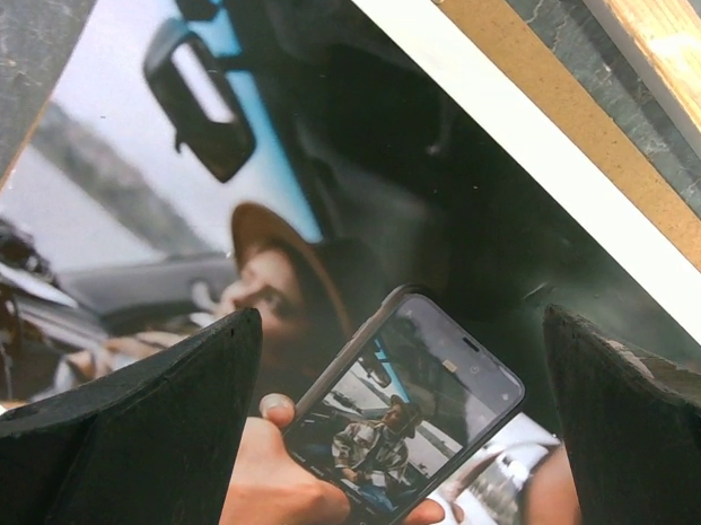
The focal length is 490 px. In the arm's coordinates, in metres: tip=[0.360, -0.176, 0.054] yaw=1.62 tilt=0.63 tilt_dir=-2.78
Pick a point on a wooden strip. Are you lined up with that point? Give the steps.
Wooden strip: pixel (649, 19)
Where the gripper would land, going straight down: (423, 275)
Gap right in the image ≈ 0.065 m
Gap up in the image ≈ 0.083 m
Image right, in the arm's axes = (cos(yaw), sin(yaw)) = (cos(1.62), sin(1.62)) = (-0.049, 0.999)
Image up, in the arm's axes = (-sin(yaw), cos(yaw)) = (-0.999, -0.049)
Move = gap right × image right + gap up × image up = 0.065 × (-0.049, 0.999) + 0.083 × (-0.999, -0.049) = (-0.086, 0.061) m
New position = tip + move = (0.360, -0.176) + (-0.086, 0.061) = (0.274, -0.115) m
Length of the move = √((-0.086)² + 0.061²) = 0.105 m
Lined up (within 0.02 m)? 0.105 ≥ 0.02, so no
